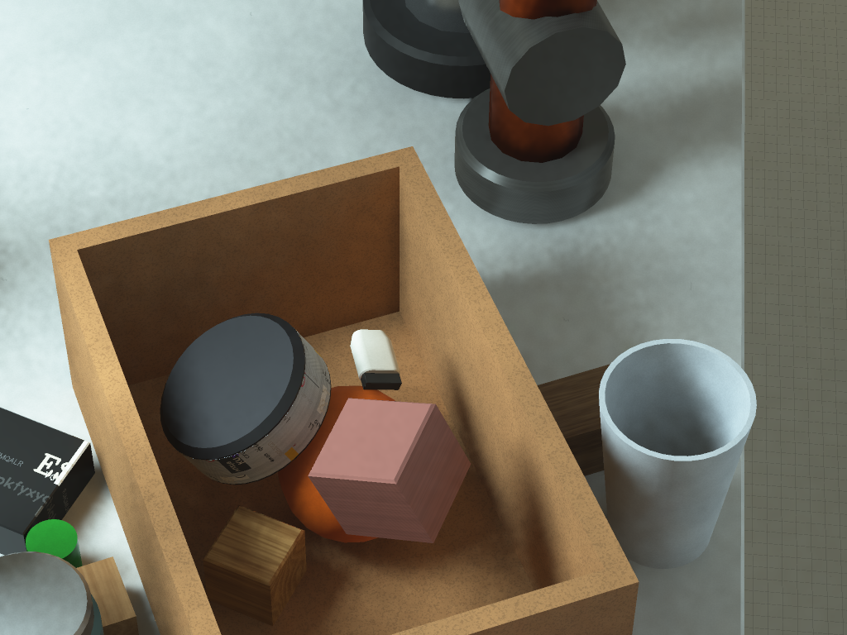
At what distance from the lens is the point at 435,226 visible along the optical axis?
1.239 meters

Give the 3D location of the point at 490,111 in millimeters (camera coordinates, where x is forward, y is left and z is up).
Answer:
(1391, -39, 120)

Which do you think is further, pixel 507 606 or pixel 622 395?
pixel 622 395

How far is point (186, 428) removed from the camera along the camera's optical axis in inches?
47.06

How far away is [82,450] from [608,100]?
0.419m

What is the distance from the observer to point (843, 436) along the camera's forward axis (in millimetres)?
2102

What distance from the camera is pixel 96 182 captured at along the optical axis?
1.425 metres

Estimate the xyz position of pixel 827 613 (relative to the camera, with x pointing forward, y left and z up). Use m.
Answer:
(1.979, -0.335, -0.246)

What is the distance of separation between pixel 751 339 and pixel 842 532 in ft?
0.734

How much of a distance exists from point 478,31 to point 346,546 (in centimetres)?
30.5

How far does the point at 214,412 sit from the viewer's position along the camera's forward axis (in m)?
1.192

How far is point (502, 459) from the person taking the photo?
122.3 centimetres

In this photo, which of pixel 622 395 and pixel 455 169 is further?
pixel 455 169

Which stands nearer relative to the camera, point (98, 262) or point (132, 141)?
point (98, 262)

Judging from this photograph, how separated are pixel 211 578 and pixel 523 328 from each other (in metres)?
0.252

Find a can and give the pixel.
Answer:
(246, 398)

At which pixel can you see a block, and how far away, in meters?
(390,470), 1.121 meters

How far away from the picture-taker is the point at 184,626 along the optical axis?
1.099 m

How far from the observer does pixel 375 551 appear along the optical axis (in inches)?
49.09
